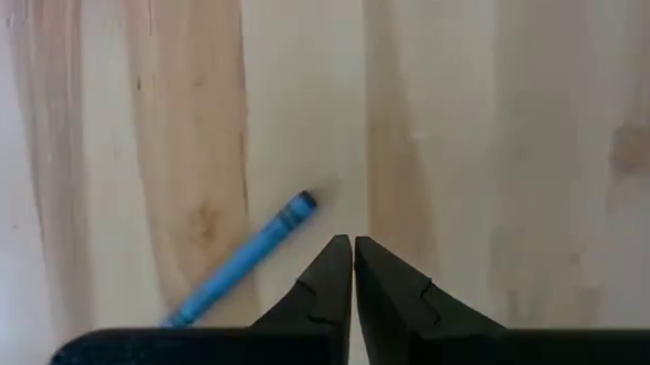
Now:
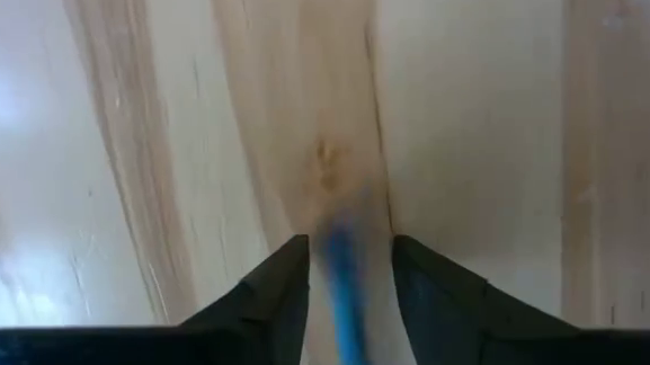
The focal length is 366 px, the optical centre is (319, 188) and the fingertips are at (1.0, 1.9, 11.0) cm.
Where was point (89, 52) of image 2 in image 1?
[31, 119]
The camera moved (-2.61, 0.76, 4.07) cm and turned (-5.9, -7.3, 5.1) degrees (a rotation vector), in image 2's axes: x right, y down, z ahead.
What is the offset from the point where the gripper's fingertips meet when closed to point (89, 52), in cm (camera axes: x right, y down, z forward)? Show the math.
In image 1: (31, 119)
Lens distortion: small
Without the rotation = (31, 119) rotated by (5.9, 7.3, -5.1) degrees = (89, 109)
Parallax in y = 109 - 52 = 57 px
Pixels from centre = 109 - 188 = -79 px
Depth = (focal length * move down - pixels from centre * move ahead) / parallax = (366 * 0.76 - (-79) * 4.07) / 57 = (278.16 - (-321.53)) / 57 = 599.69 / 57 = 10.5 cm
Right of the camera = (x - centre x) * depth / focal length = (89 - 319) * 10.5 / 366 = -6.6 cm
Down from the camera = (y - centre y) * depth / focal length = (52 - 188) * 10.5 / 366 = -3.9 cm
Offset = (right, down, depth) - fingertips = (-6.6, -3.9, 10.5) - (1.0, 1.9, 11.0) = (-7.6, -5.8, -0.5) cm
Would the fingertips close on that exact spot? no
